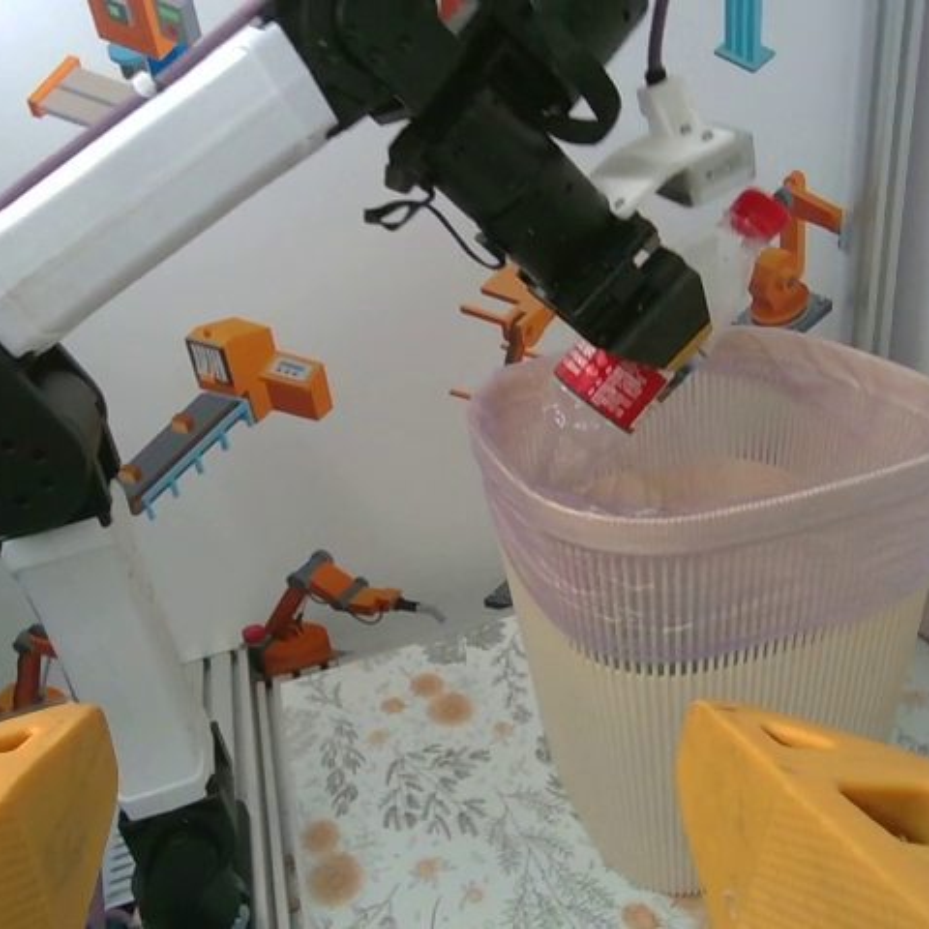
[request] Does the bin at x=740, y=550 lie on the left-hand or right-hand side of the gripper?
[reply] right
[request] how far is the bottle at x=602, y=388 in front of gripper along the direction its pointing
Measure in centimeters. No need to be exact.
[reply] 36
[request] What's the lateral misalignment of the bottle at x=602, y=388 relative to the jaws, in centimeters? No need to be exact.
[reply] 13 right
[request] From where this photo was taken, how far away is the bin at x=740, y=550, in centimeters? No need to be exact.
[reply] 35
